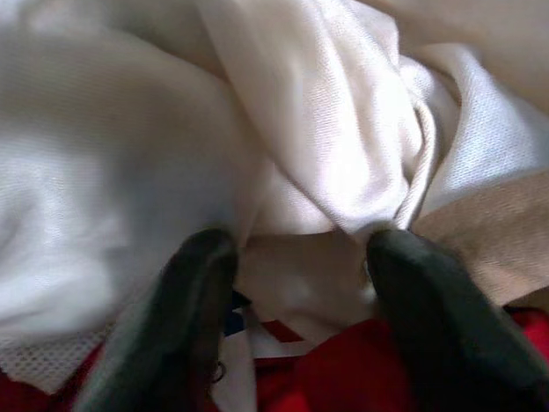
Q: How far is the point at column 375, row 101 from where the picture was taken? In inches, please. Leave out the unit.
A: 3.5
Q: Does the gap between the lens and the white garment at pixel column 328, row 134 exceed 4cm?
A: yes
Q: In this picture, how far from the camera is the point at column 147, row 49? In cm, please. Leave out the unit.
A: 8.7
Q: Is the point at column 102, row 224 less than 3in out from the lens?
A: no
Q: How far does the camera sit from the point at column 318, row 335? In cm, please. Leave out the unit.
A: 12.1
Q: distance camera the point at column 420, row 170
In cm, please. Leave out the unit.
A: 10.0
